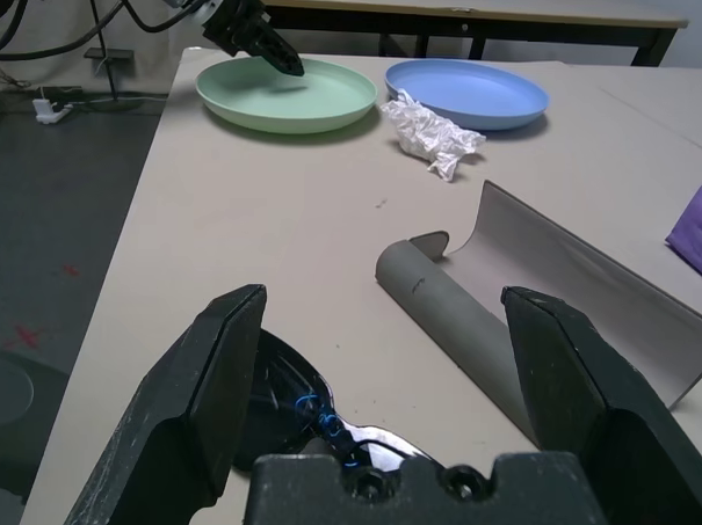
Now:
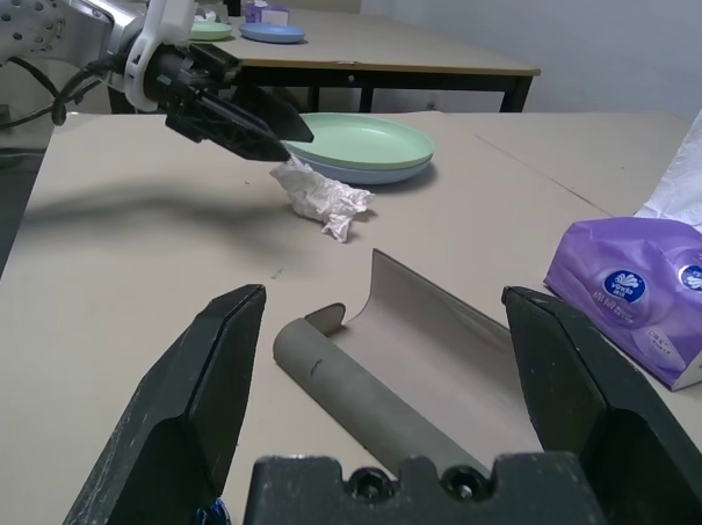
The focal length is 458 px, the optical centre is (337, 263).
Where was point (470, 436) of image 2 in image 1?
hidden
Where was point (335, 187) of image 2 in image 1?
[446, 125]
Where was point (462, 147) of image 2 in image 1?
[584, 99]
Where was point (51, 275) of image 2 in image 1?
[177, 185]
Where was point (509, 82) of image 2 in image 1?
[647, 36]
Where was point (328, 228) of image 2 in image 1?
[435, 167]
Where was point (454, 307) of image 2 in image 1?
[565, 244]
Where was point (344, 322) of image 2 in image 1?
[445, 253]
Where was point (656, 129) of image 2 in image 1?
out of view
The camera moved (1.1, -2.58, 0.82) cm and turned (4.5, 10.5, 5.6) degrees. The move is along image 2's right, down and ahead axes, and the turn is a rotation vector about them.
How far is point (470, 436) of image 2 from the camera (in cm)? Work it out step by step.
Same point in image 1: hidden, so can't triangulate
Depth ≈ 24.4 cm
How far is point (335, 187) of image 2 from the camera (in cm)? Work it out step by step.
Same point in image 1: (446, 125)
Lens distortion: small
Corrected for the turn = (446, 125) rotated by (-4.5, -10.5, -5.6) degrees = (347, 161)
Disparity in y = 161 − 187 = -26 px
Pixels from centre = 161 − 263 = -102 px
Depth = (focal length × move down − pixels from centre × move ahead) ÷ disparity = (458 × (-2.58) − (-102) × 0.82) ÷ (-26) = (-1181.64 − (-83.64)) ÷ (-26) = -1098 ÷ (-26) = 42.2 cm
